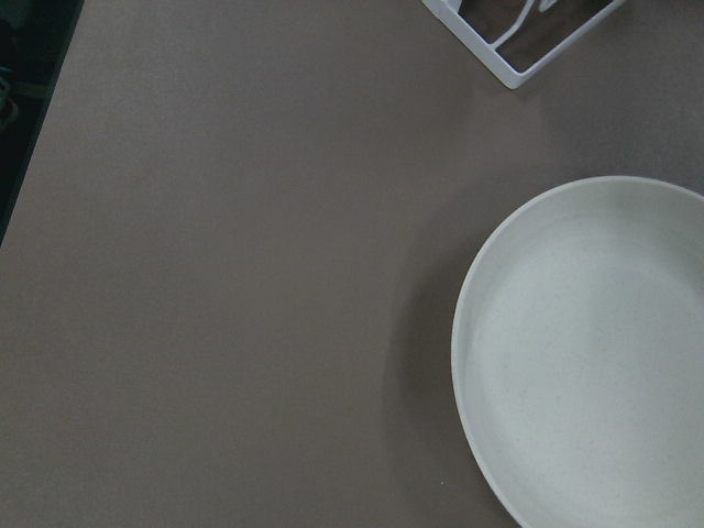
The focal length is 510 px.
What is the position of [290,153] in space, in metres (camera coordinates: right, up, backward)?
(-0.035, 0.065, -0.293)

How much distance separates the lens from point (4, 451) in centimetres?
24.7

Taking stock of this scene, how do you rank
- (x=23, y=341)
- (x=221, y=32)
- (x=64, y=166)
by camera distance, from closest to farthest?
(x=23, y=341), (x=64, y=166), (x=221, y=32)

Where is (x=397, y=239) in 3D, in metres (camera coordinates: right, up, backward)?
(0.025, 0.016, -0.286)

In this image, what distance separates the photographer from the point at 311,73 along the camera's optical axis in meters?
0.306

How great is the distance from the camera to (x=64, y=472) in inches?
9.71

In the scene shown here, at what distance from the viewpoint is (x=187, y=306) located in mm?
269

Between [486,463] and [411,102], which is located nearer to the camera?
[486,463]

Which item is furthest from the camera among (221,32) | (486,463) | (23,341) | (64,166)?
(221,32)

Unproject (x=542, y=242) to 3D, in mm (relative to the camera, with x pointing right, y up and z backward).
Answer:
(106, 14, -285)

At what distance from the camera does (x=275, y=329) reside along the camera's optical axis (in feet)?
0.885

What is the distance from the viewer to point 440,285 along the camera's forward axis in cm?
28.2

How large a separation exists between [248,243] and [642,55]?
0.277 meters

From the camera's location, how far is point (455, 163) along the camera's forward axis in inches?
11.81

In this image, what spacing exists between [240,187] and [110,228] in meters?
0.072

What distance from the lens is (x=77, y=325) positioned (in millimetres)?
263

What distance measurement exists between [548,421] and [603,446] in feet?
0.102

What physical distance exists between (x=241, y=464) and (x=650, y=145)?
300mm

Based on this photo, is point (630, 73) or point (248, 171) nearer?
point (248, 171)

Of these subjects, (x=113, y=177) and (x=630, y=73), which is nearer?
(x=113, y=177)

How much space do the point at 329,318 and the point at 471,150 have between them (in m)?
0.130

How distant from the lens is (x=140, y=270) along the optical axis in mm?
271

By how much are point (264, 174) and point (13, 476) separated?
0.196 metres
